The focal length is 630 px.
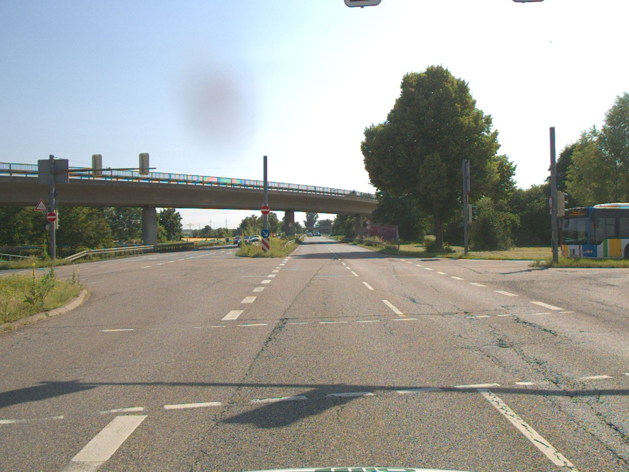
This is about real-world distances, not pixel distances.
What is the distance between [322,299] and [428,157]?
35.6 metres

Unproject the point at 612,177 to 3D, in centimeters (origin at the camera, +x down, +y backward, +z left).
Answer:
(-403, -4496, -2135)

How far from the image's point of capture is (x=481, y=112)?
2090 inches

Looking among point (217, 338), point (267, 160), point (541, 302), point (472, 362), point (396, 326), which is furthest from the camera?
point (267, 160)

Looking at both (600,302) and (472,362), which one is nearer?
(472,362)

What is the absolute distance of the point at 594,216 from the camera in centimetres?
3255

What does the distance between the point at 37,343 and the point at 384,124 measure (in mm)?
47732

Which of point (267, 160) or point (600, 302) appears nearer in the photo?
point (600, 302)

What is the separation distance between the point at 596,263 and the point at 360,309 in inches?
815

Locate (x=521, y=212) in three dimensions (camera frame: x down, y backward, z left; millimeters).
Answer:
(-2709, -76834, -25242)

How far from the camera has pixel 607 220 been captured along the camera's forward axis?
33.0 m

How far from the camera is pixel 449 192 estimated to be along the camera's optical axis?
178 feet

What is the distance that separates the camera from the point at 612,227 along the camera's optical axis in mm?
32887

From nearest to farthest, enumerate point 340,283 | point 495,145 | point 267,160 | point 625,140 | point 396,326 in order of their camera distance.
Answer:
point 396,326 → point 340,283 → point 267,160 → point 625,140 → point 495,145

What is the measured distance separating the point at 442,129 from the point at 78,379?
155 ft

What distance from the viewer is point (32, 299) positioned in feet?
39.4

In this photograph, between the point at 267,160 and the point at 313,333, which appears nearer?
the point at 313,333

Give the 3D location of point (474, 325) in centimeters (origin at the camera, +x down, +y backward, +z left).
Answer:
(145, -1069, -271)

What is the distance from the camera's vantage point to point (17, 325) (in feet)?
34.3

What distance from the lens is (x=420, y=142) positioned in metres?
50.9

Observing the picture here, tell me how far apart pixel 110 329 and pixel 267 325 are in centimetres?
255

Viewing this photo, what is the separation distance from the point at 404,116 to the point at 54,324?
43125 millimetres

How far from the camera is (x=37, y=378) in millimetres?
6791
